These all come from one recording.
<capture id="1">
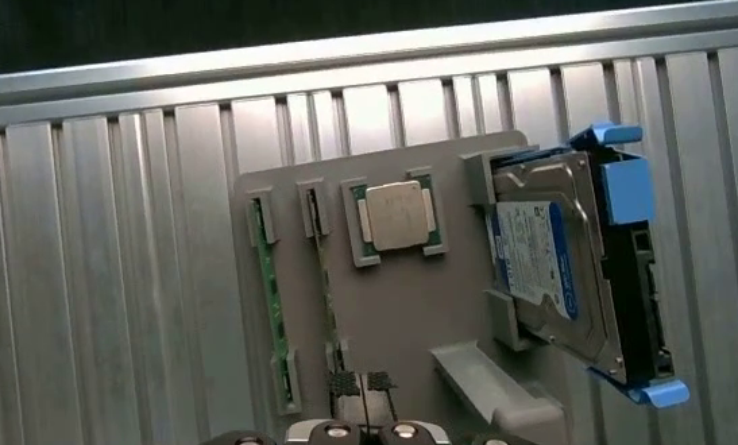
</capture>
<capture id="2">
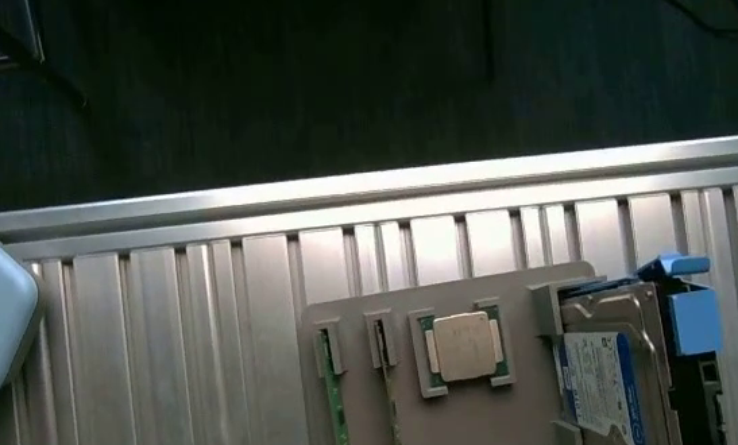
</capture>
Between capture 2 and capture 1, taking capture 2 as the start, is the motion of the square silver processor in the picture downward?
no

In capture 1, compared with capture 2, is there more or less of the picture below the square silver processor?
more

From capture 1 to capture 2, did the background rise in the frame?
no

